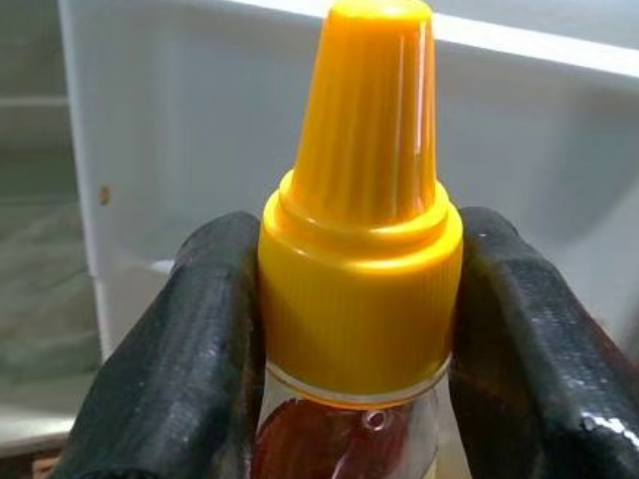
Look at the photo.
camera to point (183, 117) longer than camera to the bottle seen at (358, 295)? Answer yes or no.

yes

Is point (287, 18) set back farther from the camera than point (63, 346)? Answer yes or no.

no

I'd like to know the distance between point (63, 346) and point (431, 182). Tell me briefly.

Straight-line distance, point (63, 346) to point (431, 182): 31.2 inches.

How much distance lies between point (183, 117) and point (287, 18), point to point? Tell me briefly.

The segment joining point (183, 117) and point (287, 18) has a length of 4.6 inches.

Order point (342, 189) and point (65, 353) by distance to the camera: which is closest? Tell me briefly.

Of point (65, 353) and point (342, 189), the one nearer the lens is point (342, 189).

what is distance of point (431, 182) to the camera
Tell me briefly.

The estimated depth of point (431, 182) from the camera is 2.9 inches.

